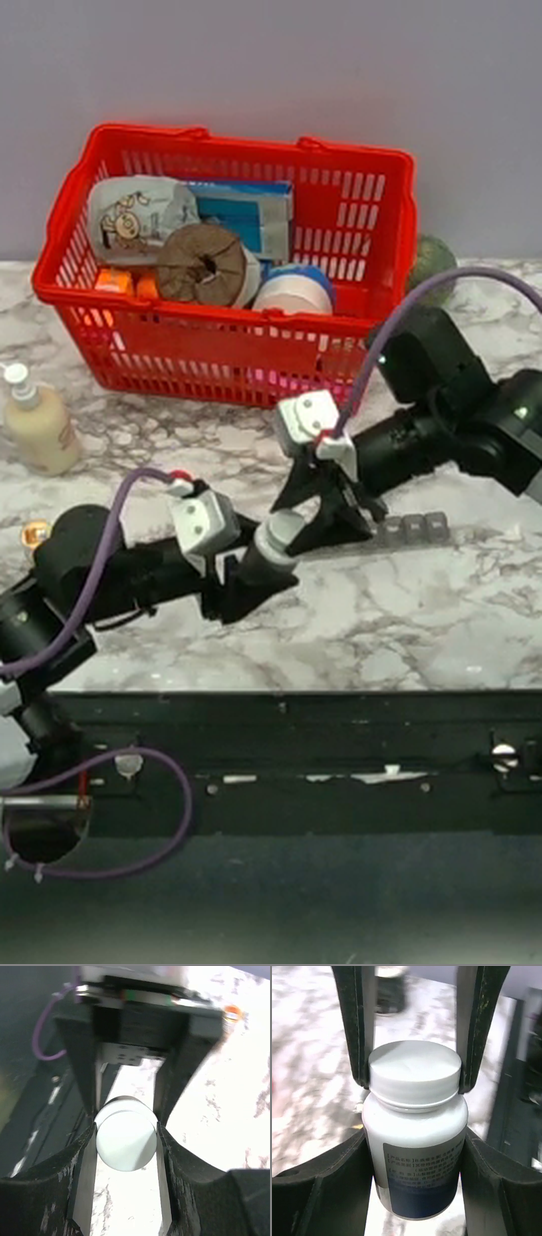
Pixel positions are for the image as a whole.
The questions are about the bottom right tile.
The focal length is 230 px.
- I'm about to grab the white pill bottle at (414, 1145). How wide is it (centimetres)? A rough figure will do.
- about 4 cm
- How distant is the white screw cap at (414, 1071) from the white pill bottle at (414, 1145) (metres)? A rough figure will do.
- about 0.03 m
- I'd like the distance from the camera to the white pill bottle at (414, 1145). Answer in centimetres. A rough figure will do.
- about 9 cm
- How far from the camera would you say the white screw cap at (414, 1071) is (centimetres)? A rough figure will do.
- about 8 cm
